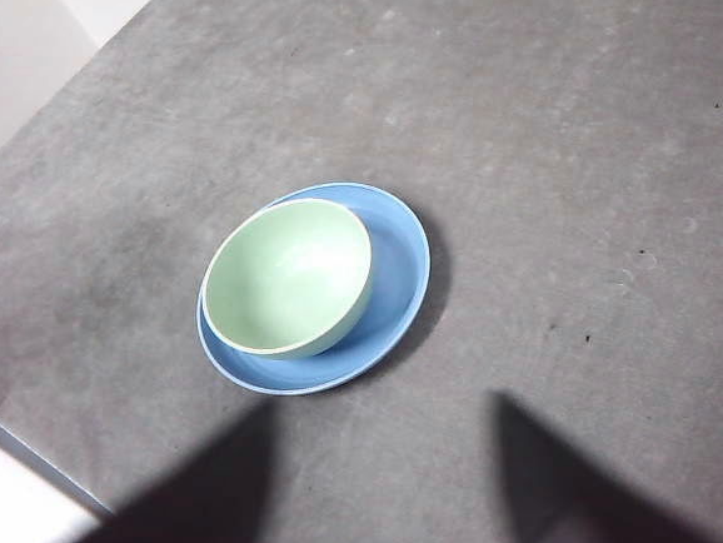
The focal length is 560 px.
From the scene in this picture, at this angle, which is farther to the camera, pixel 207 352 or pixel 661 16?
pixel 661 16

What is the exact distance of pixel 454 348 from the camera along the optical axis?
0.411 meters

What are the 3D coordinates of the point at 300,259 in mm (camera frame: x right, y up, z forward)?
(-52, 10, 485)

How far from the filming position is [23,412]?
0.501 metres

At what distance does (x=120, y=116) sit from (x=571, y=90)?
1.755 ft

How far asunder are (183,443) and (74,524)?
9.6cm

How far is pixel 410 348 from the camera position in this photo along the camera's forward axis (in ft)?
1.386

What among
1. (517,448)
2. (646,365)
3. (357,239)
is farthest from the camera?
(357,239)

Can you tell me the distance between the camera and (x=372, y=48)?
64.9cm

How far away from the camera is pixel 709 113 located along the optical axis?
460mm

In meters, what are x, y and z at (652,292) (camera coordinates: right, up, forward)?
(0.204, -0.014, 0.390)

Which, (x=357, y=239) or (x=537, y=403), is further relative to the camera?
(x=357, y=239)

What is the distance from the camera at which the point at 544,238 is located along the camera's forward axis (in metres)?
0.439

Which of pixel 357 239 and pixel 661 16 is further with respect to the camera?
pixel 661 16

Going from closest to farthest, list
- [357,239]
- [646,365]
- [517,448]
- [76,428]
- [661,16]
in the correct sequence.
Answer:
[517,448] → [646,365] → [357,239] → [76,428] → [661,16]

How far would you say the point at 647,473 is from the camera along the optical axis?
0.330m

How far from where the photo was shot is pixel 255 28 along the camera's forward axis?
748 millimetres

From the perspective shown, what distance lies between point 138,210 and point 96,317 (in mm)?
128

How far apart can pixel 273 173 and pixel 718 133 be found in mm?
400

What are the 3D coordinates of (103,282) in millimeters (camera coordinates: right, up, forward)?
(-252, -10, 563)

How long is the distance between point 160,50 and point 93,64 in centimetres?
11.2

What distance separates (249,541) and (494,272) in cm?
35.8

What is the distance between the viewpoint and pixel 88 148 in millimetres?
704
